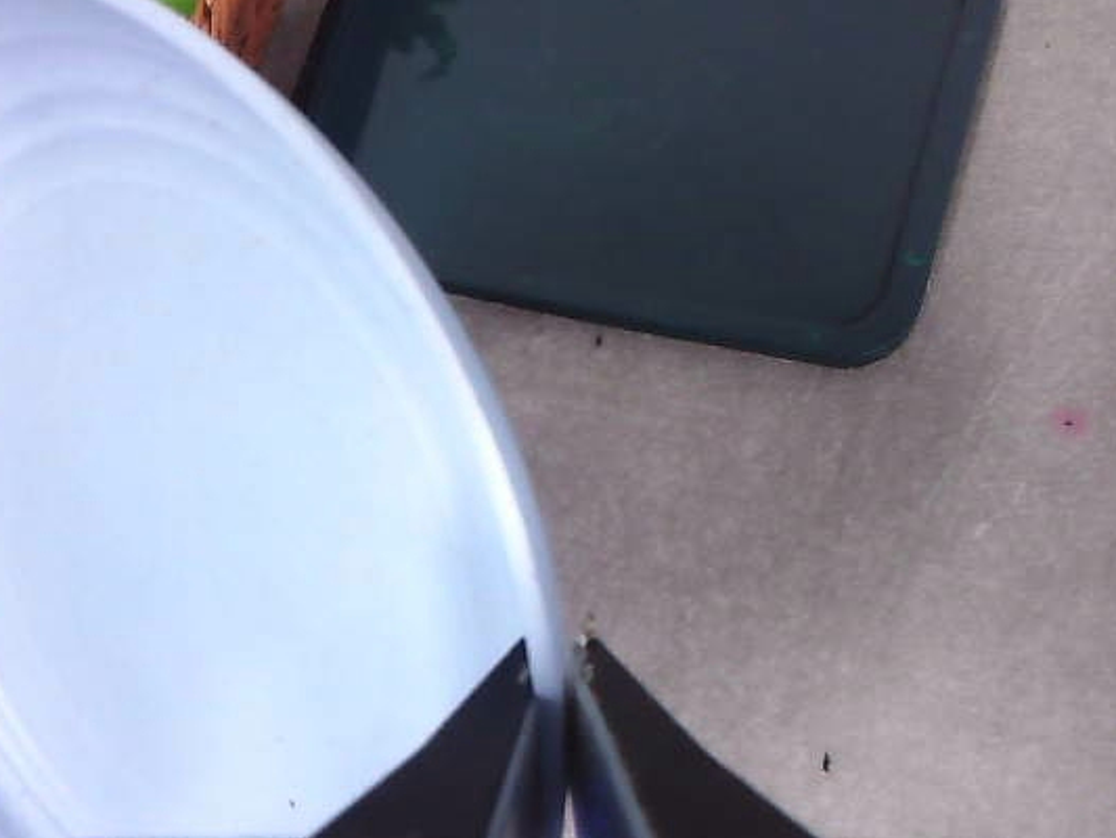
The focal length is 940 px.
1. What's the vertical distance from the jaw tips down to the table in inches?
7.6
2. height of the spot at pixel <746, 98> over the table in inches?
0.0
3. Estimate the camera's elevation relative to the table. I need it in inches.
12.8
